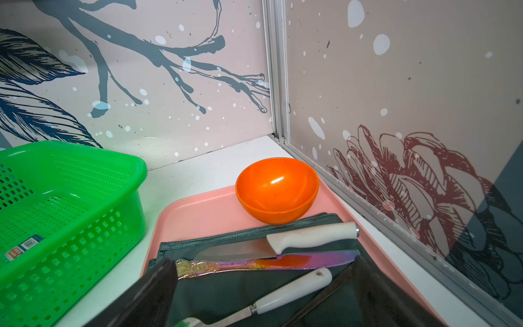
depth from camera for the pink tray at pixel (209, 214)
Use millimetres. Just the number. 293
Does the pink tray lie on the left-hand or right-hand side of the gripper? left
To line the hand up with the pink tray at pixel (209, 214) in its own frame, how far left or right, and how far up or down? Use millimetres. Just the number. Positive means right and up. (-86, -112)
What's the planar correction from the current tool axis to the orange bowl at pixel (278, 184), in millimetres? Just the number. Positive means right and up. (23, -66)
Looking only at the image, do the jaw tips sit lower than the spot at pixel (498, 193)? yes
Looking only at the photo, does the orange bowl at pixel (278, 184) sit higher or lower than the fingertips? higher
